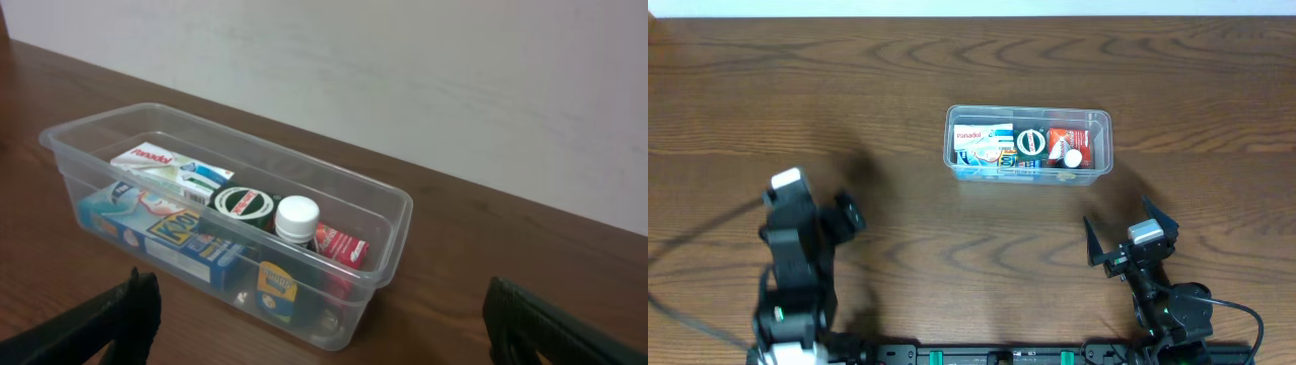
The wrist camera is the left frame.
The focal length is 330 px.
Relative to the end effector, the blue box seen at (187, 242) falls on the left.
Ignoring sideways offset, the blue box seen at (187, 242) is ahead of the fingertips along the tool axis by 0.153 metres.
